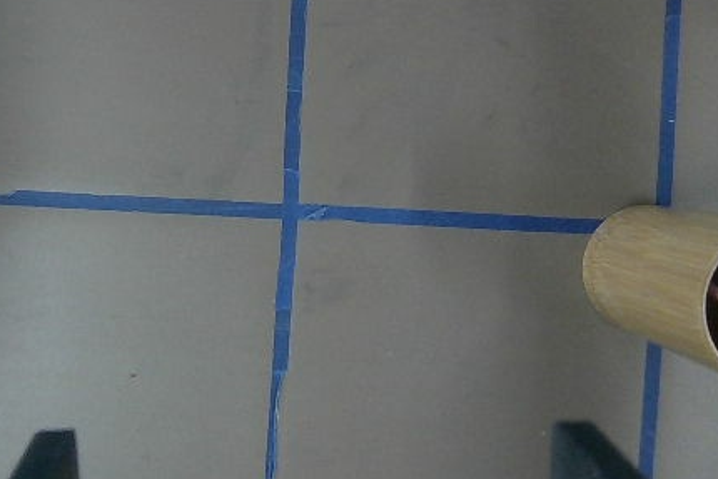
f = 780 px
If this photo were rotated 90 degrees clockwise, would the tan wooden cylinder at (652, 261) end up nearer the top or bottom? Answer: bottom
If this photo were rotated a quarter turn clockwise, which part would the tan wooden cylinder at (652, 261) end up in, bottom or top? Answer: bottom
